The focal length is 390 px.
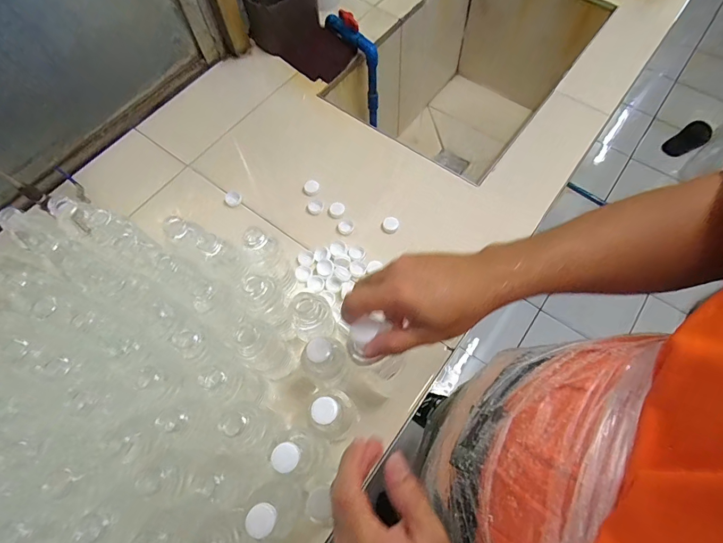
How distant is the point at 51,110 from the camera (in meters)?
0.71

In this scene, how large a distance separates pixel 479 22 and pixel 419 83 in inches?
10.98

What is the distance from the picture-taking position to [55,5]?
0.63 meters

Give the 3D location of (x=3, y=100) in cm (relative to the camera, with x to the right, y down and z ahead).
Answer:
(-58.2, -27.8, 65.4)

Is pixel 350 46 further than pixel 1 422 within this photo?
Yes

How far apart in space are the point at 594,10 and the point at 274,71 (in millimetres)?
972

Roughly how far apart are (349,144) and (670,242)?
0.65 m

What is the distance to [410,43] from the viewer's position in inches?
52.24

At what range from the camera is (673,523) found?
0.570 ft

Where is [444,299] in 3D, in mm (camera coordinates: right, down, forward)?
(69, 24, 316)

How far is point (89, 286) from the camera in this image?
49.1 centimetres

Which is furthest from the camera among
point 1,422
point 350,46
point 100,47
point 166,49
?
point 350,46

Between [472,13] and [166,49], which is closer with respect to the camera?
[166,49]

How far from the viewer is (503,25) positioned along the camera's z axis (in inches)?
51.84

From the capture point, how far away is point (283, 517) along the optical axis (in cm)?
41.2

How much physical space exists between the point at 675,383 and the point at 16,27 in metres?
0.92

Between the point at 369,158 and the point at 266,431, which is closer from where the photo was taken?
the point at 266,431

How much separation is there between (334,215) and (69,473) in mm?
504

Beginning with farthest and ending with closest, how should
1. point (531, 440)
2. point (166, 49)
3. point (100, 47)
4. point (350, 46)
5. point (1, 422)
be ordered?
1. point (350, 46)
2. point (166, 49)
3. point (100, 47)
4. point (1, 422)
5. point (531, 440)

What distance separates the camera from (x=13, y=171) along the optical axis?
71.2cm

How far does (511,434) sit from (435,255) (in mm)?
161

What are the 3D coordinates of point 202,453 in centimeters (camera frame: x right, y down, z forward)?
(-17.2, 19.7, 41.7)

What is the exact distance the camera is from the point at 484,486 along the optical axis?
0.28m
